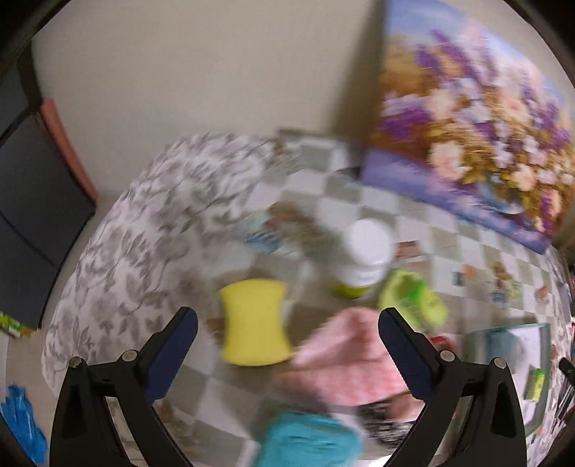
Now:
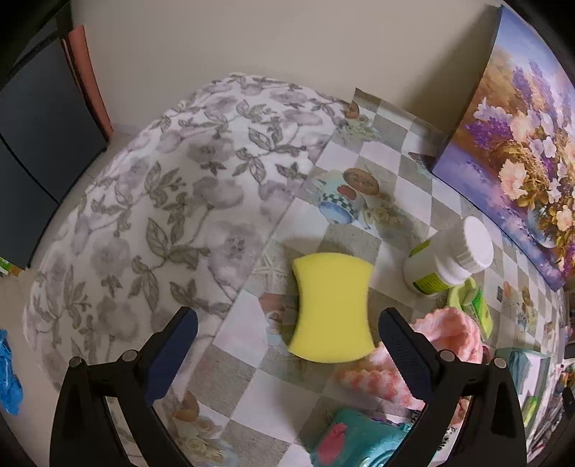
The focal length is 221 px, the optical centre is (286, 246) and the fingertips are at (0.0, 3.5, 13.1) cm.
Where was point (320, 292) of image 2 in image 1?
[239, 312]
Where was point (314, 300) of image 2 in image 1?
[237, 319]
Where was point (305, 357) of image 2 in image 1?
[239, 364]
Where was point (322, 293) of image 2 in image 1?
[241, 312]
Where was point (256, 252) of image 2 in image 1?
[200, 288]
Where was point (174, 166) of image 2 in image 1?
[140, 231]
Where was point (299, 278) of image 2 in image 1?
[224, 304]
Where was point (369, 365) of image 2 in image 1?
[298, 367]
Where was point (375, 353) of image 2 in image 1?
[297, 357]
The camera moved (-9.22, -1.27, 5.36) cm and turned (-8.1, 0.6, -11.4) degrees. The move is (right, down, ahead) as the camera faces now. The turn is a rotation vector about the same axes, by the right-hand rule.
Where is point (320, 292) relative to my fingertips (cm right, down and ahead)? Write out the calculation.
In image 1: (239, 312)
Lens distortion: small
Corrected for the turn = (239, 312) rotated by (8.1, -0.6, 11.4) degrees = (229, 269)
Disparity in x = 229 - 320 = -91 px
Pixels from centre = 229 - 286 = -57 px
Depth = (focal length * move right - pixels from centre * move ahead) / disparity = (221 * (-9.22) - (-57) * 5.36) / (-91) = (-2037.62 - (-305.52)) / (-91) = -1732.1 / (-91) = 19.0 cm
Right of the camera = (x - centre x) * depth / focal length = (320 - 286) * 19.0 / 221 = 2.9 cm
Down from the camera = (y - centre y) * depth / focal length = (292 - 246) * 19.0 / 221 = 4.0 cm
Offset = (right, down, depth) - fingertips = (2.9, 4.0, 19.0) - (0.0, 3.5, 13.1) = (2.9, 0.5, 5.9) cm
Would closing now pinch that exact spot? no
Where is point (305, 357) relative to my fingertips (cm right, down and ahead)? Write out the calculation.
In image 1: (239, 364)
Lens distortion: too large to triangulate
Depth by eye: about 16.4 cm
Right of the camera: about 1.5 cm
Down from the camera: about 9.0 cm
Offset = (right, down, depth) - fingertips = (1.5, 9.0, 16.4) - (0.0, 3.5, 13.1) = (1.5, 5.5, 3.3) cm
Would closing now pinch that exact spot? no
